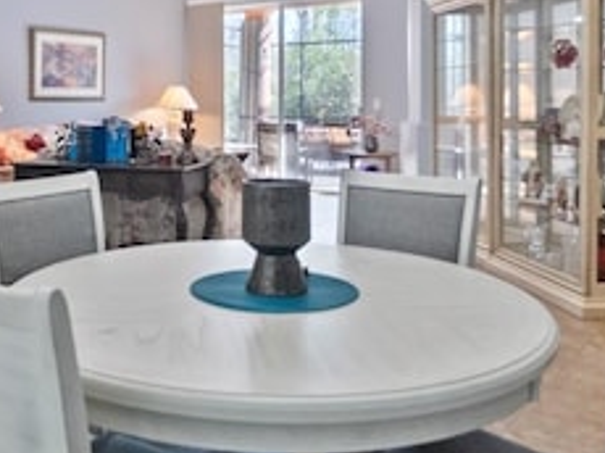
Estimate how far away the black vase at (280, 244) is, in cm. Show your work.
Endpoints: (275, 177), (275, 297)
True span ≈ 25.3 cm
Span in pixels = 297 - 177 = 120 px
Focal length ≈ 760 px
Distance = focal length × true span / span in pixels = 760 × 25.3 / 120 = 160.2 cm
